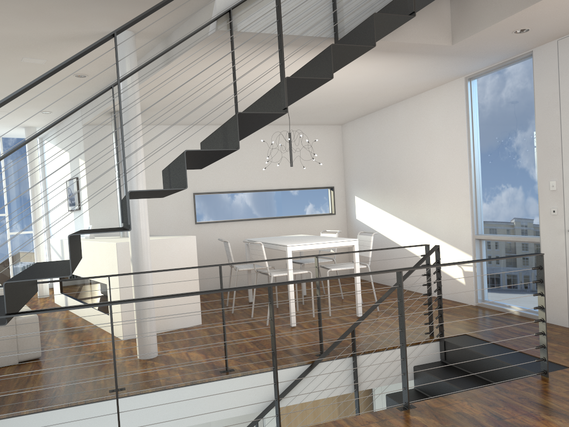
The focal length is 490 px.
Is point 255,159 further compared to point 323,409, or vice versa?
point 255,159

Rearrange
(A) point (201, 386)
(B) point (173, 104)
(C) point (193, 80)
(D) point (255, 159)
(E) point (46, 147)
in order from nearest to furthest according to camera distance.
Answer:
(A) point (201, 386) → (C) point (193, 80) → (B) point (173, 104) → (D) point (255, 159) → (E) point (46, 147)

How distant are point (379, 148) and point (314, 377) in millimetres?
3598

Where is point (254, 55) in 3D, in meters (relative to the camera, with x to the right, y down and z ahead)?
(-0.22, -1.27, 3.66)

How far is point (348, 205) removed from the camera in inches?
279

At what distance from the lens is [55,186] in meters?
7.33

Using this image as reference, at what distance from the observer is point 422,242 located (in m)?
5.48

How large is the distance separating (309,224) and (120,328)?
11.0ft

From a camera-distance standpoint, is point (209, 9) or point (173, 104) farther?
point (173, 104)

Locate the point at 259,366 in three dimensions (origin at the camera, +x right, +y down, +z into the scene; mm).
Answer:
(-166, 942, 3310)

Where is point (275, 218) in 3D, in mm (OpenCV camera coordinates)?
(-126, -113, 6787)

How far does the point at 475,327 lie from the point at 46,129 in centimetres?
341

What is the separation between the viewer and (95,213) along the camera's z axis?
19.7 feet

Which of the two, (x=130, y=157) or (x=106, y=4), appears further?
(x=130, y=157)

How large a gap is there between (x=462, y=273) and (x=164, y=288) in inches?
114

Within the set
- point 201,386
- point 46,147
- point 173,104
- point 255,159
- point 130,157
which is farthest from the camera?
point 46,147

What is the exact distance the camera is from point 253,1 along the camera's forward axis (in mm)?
3186

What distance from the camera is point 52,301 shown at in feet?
21.5

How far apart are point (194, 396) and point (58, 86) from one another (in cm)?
351

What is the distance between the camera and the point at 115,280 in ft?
14.1

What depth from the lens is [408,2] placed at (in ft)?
8.42

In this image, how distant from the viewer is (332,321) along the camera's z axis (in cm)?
449

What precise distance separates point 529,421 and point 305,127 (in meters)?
5.26
